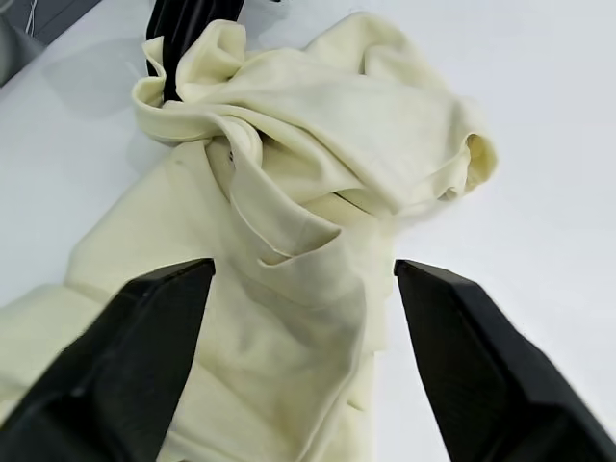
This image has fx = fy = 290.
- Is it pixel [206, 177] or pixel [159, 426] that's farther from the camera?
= pixel [206, 177]
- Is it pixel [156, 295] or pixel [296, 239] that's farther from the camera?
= pixel [296, 239]
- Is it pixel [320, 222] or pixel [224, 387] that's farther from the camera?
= pixel [224, 387]
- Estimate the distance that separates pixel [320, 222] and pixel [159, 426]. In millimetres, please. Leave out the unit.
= 75
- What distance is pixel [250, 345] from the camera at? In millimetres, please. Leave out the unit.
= 131
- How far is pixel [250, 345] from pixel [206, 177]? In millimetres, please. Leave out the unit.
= 78
